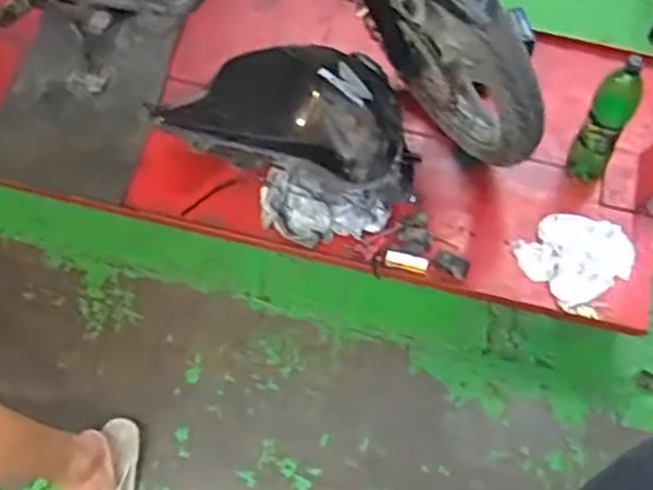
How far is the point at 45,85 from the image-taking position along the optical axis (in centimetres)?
165.1

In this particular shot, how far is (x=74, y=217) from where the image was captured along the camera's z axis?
1.609 metres

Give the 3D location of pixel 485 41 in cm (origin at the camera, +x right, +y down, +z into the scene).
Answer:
(24.8, -31.3, 113.1)

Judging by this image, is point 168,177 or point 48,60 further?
point 48,60

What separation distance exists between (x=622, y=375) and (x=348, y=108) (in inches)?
31.81

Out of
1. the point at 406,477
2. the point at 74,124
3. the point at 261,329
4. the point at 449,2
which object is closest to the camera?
the point at 449,2

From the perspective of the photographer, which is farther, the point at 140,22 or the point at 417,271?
the point at 140,22

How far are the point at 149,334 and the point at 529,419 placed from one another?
2.621 ft

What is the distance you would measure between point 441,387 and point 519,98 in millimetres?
612

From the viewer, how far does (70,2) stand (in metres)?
1.462

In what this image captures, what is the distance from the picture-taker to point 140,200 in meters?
1.474

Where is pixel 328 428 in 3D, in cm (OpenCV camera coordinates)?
(0.5, 37.3, 145.5)

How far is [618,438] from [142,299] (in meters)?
1.032

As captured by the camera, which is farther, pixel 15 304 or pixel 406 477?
pixel 15 304

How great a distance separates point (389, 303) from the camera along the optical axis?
161.6 centimetres

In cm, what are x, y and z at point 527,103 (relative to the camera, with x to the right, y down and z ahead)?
(32.7, -22.8, 117.3)

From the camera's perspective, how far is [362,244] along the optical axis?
144.6 centimetres

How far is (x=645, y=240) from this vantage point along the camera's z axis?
1.468 metres

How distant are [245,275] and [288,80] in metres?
0.507

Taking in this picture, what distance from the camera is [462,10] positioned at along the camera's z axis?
3.648ft

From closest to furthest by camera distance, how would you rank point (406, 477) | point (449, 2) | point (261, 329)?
1. point (449, 2)
2. point (406, 477)
3. point (261, 329)

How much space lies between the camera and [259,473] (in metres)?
1.427

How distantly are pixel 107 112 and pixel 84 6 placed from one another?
0.950ft
